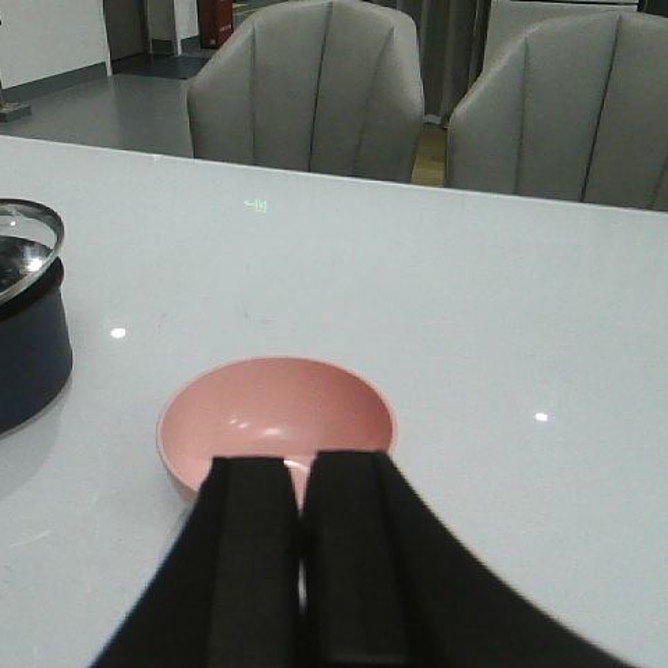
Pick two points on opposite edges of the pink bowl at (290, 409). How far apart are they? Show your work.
Actual span: about 13.3 cm
Edges: (159, 428), (395, 428)
Apparent span = 395 - 159 = 236 px
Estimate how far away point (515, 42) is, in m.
1.172
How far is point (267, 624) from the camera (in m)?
0.068
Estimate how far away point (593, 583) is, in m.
0.361
